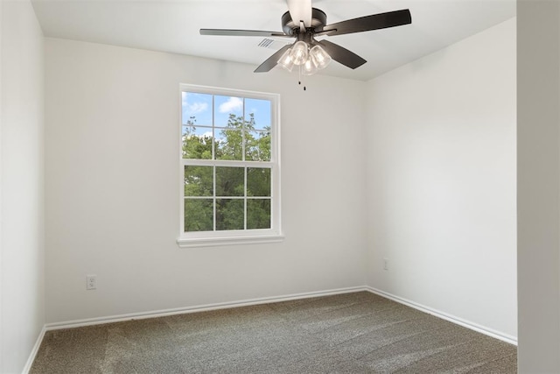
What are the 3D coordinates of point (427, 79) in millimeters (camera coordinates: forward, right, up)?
(3623, 1435, 1048)

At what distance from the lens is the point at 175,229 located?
3543mm

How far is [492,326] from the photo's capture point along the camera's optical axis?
2984 millimetres

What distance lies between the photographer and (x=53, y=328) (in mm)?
3090

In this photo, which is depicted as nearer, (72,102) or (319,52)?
(319,52)

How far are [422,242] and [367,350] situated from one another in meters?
1.40

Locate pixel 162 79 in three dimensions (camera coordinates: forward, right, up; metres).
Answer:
(3.53, -1.11, 1.02)

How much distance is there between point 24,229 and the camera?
2.35m

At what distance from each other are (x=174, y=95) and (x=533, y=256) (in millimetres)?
3336

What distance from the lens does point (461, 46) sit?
3252 millimetres

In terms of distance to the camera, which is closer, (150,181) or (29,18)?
(29,18)

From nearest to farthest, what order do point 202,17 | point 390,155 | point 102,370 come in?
1. point 102,370
2. point 202,17
3. point 390,155

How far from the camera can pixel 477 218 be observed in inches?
123

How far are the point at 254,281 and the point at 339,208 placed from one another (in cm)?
129

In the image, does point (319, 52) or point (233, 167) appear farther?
point (233, 167)

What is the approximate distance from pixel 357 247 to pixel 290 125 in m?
1.62

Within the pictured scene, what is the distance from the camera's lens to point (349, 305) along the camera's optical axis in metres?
3.78

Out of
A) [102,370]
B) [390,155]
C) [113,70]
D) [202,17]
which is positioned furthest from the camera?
[390,155]

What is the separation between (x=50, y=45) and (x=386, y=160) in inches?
134

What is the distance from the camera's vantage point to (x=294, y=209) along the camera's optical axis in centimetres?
405

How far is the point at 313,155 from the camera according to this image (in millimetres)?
4164

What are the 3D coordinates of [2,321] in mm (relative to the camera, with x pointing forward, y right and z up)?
(1808, -1349, -654)

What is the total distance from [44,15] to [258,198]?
7.87ft
